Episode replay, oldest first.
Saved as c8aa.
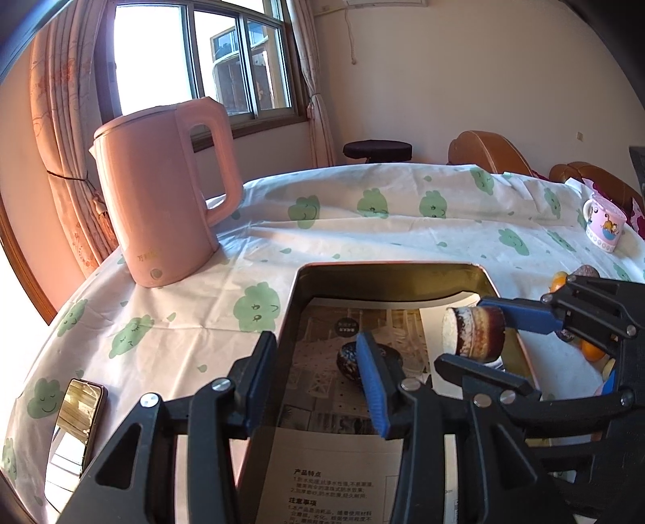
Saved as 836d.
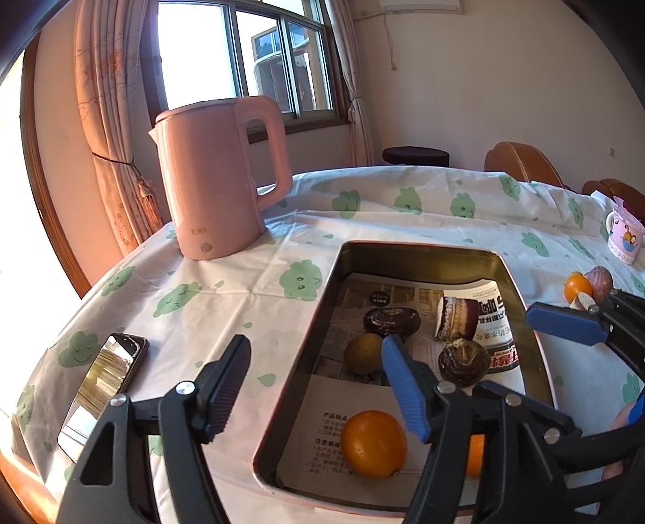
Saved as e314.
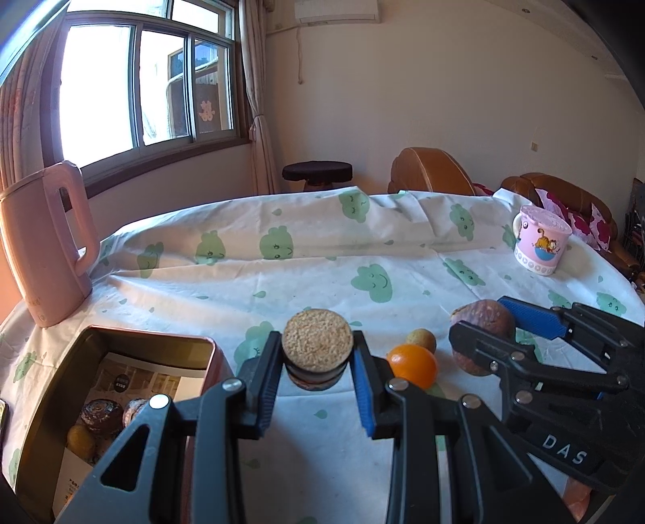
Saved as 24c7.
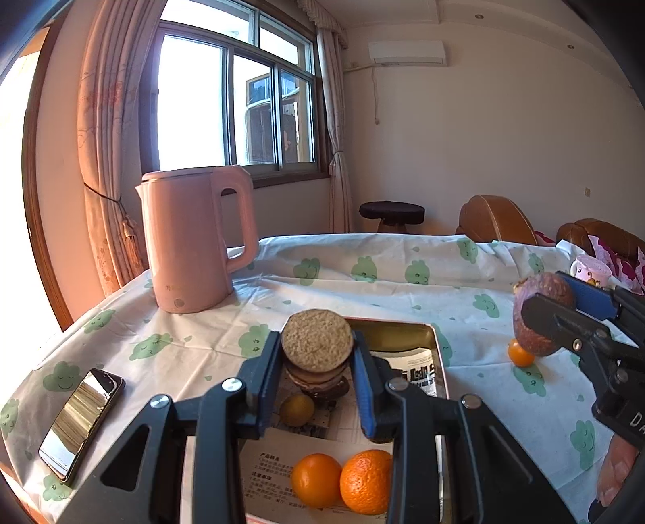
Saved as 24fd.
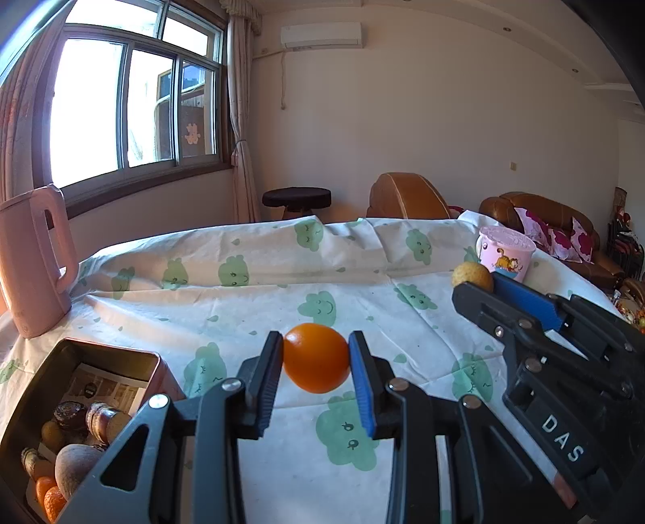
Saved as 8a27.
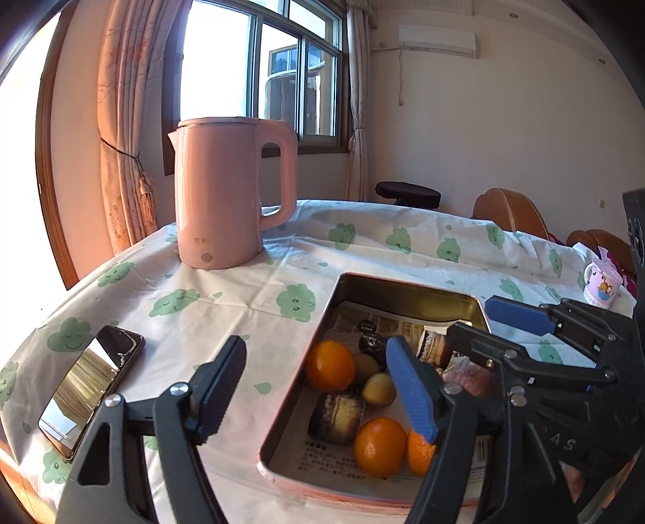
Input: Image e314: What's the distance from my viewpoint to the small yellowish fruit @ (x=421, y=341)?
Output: 0.17 metres
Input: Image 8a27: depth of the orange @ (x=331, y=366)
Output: 0.16 metres
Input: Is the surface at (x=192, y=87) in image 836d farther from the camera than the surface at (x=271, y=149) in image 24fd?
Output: No
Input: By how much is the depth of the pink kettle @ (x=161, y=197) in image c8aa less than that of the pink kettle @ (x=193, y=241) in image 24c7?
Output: 0.09 metres
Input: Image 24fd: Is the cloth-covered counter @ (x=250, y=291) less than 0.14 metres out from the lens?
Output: No
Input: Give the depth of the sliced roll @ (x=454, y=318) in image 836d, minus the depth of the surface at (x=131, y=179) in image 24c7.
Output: -0.58 metres
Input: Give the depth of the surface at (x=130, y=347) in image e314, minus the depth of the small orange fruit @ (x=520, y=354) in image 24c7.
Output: -0.03 metres
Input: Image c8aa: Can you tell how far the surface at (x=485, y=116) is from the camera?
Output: 1.54 metres
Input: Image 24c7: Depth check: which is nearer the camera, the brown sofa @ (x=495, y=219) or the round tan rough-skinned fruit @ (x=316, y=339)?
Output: The round tan rough-skinned fruit
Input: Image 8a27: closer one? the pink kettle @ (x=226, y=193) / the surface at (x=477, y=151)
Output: The pink kettle @ (x=226, y=193)
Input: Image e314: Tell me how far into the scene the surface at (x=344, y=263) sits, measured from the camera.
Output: 0.30 metres
